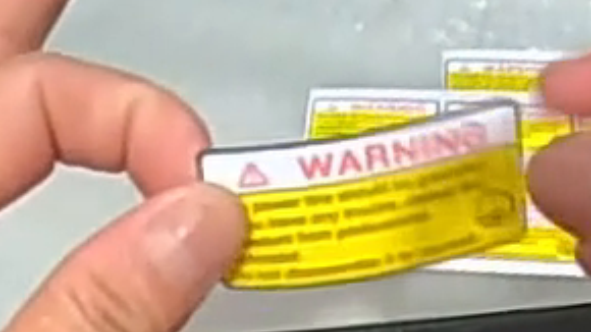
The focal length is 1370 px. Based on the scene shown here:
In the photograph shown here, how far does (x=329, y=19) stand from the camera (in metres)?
0.576

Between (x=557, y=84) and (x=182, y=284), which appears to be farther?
(x=557, y=84)

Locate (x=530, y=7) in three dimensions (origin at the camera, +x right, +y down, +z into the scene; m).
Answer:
(0.099, -0.067, 0.573)

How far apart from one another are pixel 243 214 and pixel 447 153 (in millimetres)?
32

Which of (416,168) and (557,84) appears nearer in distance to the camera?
(416,168)

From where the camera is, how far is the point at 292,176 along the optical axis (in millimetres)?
205

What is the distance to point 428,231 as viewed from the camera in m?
0.211

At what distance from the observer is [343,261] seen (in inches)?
8.31

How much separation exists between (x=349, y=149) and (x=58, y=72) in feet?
0.148

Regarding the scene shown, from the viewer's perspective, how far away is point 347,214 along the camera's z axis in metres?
0.208

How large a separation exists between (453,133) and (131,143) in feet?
0.160

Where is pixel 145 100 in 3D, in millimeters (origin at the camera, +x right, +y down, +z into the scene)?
(-23, -10, 212)

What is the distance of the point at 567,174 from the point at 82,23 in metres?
0.402

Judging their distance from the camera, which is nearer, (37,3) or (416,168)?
(416,168)

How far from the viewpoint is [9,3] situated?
0.230 m

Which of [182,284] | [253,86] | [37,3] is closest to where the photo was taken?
[182,284]

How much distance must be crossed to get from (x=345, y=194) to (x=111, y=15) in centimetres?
38.2

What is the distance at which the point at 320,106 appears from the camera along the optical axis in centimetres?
54.0

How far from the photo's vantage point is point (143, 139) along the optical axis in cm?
21.0

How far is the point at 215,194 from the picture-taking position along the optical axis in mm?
205

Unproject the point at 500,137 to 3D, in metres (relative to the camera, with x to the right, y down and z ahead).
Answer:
(0.031, -0.004, 0.206)

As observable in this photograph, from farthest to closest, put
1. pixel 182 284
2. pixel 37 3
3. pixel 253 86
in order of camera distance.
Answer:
1. pixel 253 86
2. pixel 37 3
3. pixel 182 284
